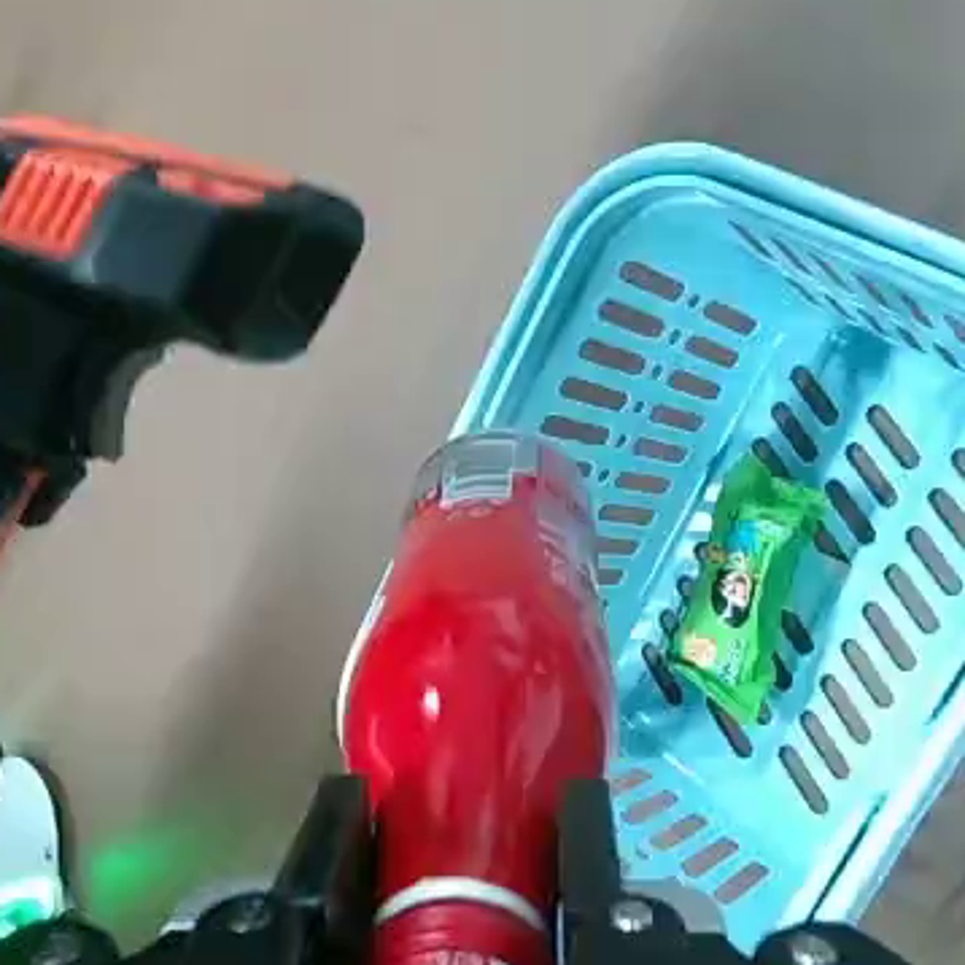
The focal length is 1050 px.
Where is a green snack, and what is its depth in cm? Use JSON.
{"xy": [766, 516], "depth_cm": 51.5}
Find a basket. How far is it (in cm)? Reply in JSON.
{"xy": [718, 308], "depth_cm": 51.0}
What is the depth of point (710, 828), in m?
0.535
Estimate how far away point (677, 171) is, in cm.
40.4
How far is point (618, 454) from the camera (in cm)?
51.7
